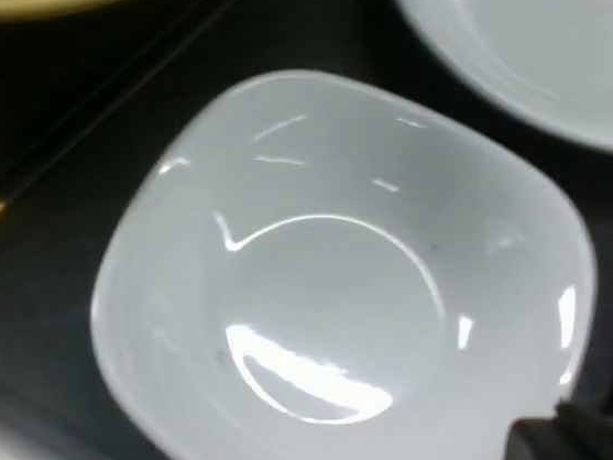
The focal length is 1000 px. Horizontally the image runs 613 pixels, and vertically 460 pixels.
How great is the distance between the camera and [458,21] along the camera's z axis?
1.102ft

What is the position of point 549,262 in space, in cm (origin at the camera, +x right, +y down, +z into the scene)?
(6.9, 0.9, 29.2)

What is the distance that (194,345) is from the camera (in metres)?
0.284

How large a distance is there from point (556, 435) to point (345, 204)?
20.9 cm

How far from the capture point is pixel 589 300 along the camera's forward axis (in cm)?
28.5

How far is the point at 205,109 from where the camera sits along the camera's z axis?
0.297 m

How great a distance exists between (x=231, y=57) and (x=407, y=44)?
60 millimetres

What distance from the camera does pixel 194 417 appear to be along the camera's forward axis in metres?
0.266

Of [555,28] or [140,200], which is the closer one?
[140,200]

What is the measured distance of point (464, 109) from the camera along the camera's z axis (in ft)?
1.102

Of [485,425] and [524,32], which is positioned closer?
[485,425]

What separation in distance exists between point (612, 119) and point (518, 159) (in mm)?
39

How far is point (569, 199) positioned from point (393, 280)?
0.065m

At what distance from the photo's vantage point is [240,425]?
0.273 m

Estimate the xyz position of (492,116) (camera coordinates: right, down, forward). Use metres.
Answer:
(0.061, -0.037, 0.336)

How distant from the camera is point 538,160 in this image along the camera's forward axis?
0.331 meters

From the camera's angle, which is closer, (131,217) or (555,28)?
(131,217)

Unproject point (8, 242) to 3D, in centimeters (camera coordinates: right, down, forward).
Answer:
(-9.2, 0.4, 30.2)

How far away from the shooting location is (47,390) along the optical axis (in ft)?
0.936

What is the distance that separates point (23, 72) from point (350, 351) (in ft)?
0.466

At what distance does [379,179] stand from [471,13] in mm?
76
